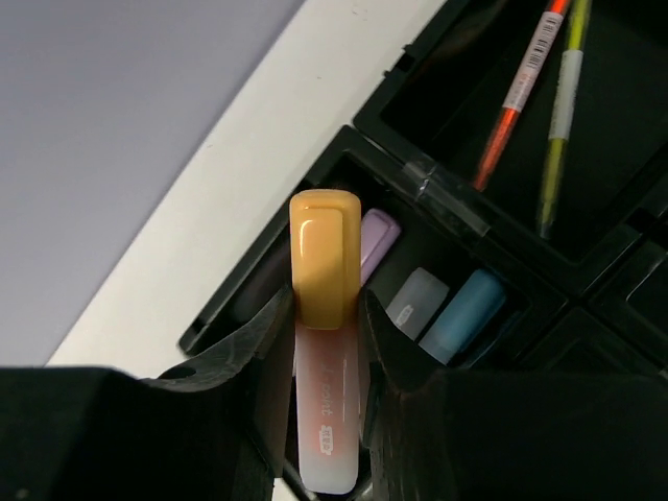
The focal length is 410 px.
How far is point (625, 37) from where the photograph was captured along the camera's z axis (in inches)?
8.57

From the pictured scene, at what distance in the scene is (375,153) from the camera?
0.179 m

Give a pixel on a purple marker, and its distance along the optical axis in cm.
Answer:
(378, 236), 23.7 cm

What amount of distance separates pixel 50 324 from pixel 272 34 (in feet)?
0.966

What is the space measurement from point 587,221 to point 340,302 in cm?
15.6

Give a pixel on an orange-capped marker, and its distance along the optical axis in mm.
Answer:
(326, 260), 132 mm

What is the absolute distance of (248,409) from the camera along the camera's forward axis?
0.074 m

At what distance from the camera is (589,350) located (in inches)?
5.74

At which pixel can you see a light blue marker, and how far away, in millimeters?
(464,313), 219 millimeters

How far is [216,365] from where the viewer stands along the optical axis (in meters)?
0.081

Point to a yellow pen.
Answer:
(562,104)

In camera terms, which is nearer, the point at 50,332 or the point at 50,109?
the point at 50,109

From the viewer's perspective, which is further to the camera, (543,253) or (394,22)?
(394,22)

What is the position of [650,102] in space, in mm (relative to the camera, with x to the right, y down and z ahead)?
(160, -75, 210)

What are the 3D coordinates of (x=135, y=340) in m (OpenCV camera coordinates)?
(-0.167, 0.075, 0.327)

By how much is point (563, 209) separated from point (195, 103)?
9.96 inches

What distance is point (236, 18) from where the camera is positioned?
27.2cm

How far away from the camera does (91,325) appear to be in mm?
347

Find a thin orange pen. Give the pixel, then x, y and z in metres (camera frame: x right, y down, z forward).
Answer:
(510, 99), at (0.089, -0.079, 0.217)

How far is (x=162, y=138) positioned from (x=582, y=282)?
0.913 ft

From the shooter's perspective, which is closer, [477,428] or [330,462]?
[477,428]

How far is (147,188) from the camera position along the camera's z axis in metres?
0.316
